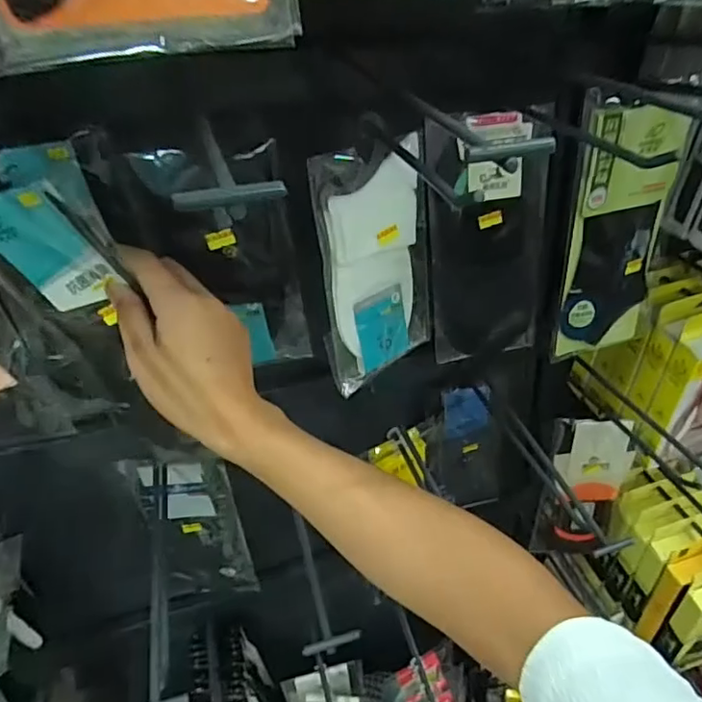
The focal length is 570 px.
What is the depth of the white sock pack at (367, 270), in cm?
48.3
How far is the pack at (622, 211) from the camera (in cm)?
52.8
